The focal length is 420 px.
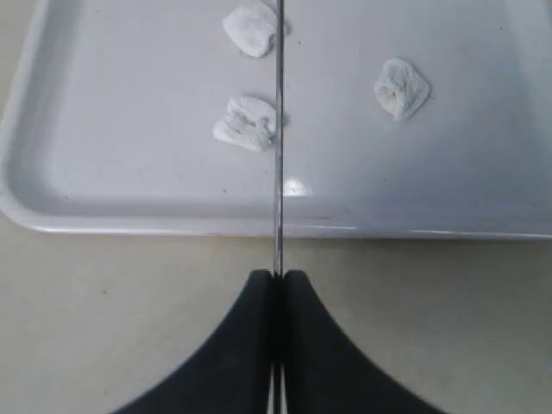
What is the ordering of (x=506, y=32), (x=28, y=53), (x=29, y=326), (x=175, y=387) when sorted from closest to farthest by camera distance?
(x=175, y=387) → (x=29, y=326) → (x=28, y=53) → (x=506, y=32)

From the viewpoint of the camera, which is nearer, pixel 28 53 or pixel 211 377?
pixel 211 377

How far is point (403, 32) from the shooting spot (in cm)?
22.1

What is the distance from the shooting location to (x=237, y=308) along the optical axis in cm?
9.3

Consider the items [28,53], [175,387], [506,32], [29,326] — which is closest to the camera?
[175,387]

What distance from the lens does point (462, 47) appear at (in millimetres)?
221

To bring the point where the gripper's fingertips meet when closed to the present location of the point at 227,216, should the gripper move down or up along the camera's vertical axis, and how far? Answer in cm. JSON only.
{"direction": "up", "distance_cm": 2.0}

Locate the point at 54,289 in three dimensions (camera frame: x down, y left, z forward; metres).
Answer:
(0.039, 0.085, 0.166)

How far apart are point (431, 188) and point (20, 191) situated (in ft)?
0.567

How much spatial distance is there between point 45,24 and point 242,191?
0.405 feet

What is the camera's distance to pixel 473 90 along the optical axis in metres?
0.211

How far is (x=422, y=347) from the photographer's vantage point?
16.7 cm

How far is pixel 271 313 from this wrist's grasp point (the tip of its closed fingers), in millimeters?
26

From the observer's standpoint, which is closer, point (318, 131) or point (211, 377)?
point (211, 377)

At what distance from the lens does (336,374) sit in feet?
0.228

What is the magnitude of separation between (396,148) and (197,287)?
10.8cm

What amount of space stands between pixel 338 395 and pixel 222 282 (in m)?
0.112

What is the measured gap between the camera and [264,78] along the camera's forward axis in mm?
205

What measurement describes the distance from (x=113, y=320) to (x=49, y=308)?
2.5 centimetres

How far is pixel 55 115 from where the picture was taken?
191mm

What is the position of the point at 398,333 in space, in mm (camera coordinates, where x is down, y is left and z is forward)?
(57, -48, 168)

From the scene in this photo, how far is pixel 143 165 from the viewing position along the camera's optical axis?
0.607ft

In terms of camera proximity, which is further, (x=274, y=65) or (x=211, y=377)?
(x=274, y=65)

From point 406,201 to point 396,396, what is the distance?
5.22 inches

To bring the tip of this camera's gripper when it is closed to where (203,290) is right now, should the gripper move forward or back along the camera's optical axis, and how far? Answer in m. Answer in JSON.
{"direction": "forward", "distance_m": 0.049}

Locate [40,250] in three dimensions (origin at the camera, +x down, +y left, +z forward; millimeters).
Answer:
(25, 93, 171)

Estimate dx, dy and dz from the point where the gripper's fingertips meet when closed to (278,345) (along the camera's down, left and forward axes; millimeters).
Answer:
(8, 1, -13)
